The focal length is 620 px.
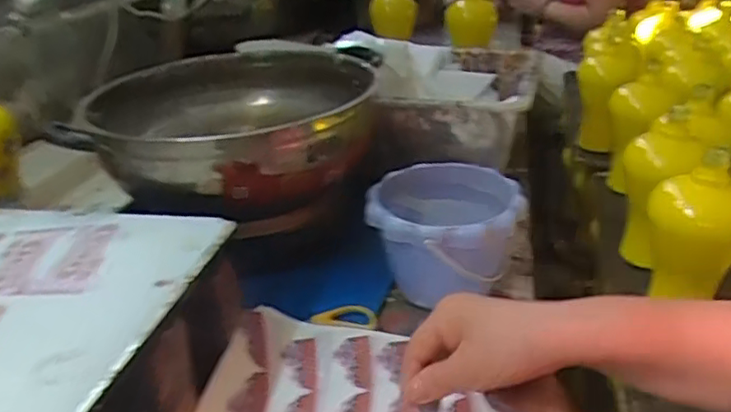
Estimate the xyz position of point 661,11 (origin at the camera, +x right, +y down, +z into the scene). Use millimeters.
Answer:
(759, -497, 1579)

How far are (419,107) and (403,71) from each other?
0.08 metres

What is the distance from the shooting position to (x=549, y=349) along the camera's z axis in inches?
15.76

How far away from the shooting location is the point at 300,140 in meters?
0.59

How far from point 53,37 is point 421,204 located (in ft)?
2.56

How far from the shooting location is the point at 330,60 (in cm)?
80.7

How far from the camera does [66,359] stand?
0.41 meters

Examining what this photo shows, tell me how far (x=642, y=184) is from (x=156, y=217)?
0.57 meters

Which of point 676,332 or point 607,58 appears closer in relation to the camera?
point 676,332

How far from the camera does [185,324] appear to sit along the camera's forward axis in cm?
46.8

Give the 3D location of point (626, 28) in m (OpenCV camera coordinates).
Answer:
(0.625, -0.425, 1.476)

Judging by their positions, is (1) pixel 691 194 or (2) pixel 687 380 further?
(1) pixel 691 194

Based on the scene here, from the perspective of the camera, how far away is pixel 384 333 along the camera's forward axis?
599 mm

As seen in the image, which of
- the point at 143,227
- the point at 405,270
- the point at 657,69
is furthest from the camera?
the point at 657,69

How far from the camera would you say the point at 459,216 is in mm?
704

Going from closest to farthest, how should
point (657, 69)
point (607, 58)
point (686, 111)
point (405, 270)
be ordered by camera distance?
point (405, 270), point (686, 111), point (657, 69), point (607, 58)

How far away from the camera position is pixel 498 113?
2.682ft

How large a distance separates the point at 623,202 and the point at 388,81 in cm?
48.7

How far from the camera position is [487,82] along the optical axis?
1148 millimetres

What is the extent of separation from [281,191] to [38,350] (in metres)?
0.28

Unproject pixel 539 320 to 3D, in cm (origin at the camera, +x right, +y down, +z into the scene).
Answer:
(11.5, 7.5, 40.6)

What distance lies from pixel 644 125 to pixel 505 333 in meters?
0.78

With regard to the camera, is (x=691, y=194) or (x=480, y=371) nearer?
(x=480, y=371)
